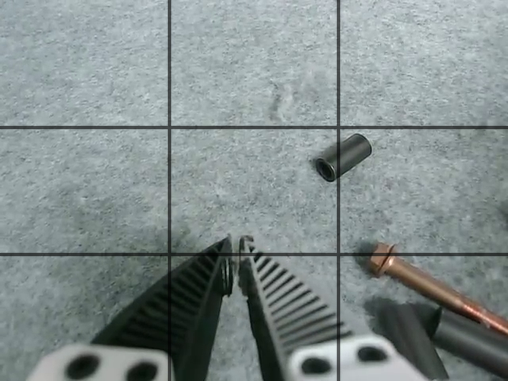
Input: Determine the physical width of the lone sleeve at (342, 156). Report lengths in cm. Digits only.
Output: 2.0
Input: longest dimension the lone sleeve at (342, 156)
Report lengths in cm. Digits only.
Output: 3.8
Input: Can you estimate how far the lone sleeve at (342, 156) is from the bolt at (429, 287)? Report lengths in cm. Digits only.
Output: 9.1
